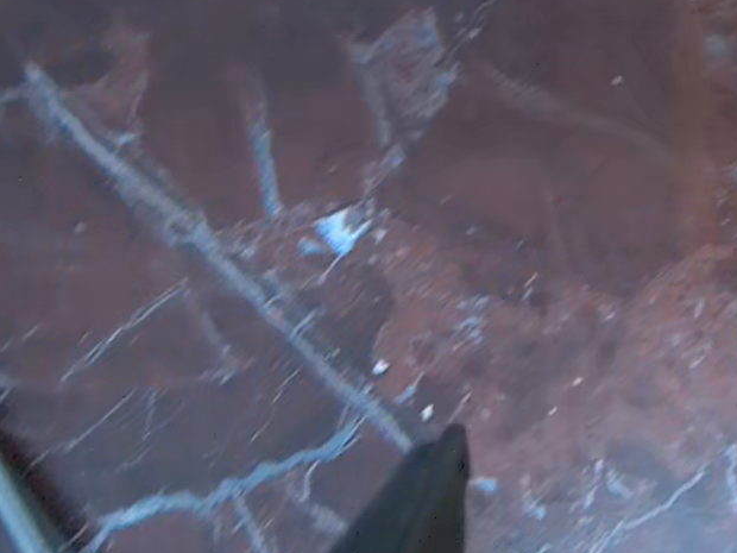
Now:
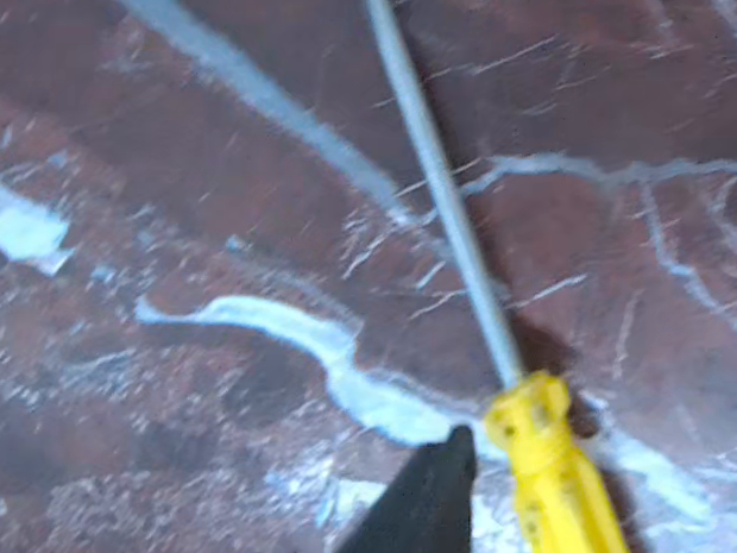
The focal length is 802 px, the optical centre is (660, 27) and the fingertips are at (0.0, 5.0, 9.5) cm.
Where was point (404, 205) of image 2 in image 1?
out of view
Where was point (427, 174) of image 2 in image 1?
out of view
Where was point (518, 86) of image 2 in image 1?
[109, 446]
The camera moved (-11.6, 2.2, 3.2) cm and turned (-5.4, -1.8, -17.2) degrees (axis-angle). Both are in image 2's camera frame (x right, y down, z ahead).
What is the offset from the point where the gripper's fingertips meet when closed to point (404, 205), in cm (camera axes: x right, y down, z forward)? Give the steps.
Match in image 1: out of view, so can't triangulate
Depth ≈ 17.0 cm
Right of the camera ≈ -5.4 cm
Down from the camera ≈ 3.5 cm
From the fingertips = (right, down, depth) - fingertips = (-5.4, 3.5, 17.0) - (0.0, 5.0, 9.5) = (-5.4, -1.5, 7.5) cm
Between the fingers? no
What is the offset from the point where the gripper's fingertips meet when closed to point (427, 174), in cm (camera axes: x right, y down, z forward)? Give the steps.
Match in image 1: out of view, so can't triangulate
Depth ≈ 17.0 cm
Right of the camera ≈ -4.9 cm
Down from the camera ≈ 2.9 cm
From the fingertips = (right, down, depth) - fingertips = (-4.9, 2.9, 17.0) - (0.0, 5.0, 9.5) = (-4.9, -2.1, 7.5) cm
Between the fingers? no
